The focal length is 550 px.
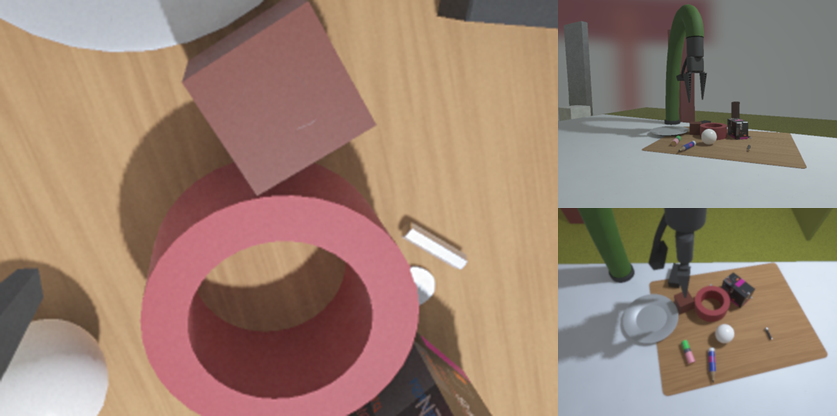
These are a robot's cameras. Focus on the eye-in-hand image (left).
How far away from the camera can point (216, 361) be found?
0.248 metres

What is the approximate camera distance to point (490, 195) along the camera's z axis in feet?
0.889

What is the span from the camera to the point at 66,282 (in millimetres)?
264

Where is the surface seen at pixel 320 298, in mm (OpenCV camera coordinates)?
(21, 45, 283)

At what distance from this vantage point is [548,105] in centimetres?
25.6

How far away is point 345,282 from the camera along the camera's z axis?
0.275m

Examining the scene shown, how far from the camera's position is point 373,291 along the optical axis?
0.747 feet

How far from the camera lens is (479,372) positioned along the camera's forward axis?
0.313 metres

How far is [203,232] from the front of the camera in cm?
20.9

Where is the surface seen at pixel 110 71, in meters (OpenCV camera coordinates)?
(-0.072, -0.058, 0.227)

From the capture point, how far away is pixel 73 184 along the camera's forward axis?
9.63 inches
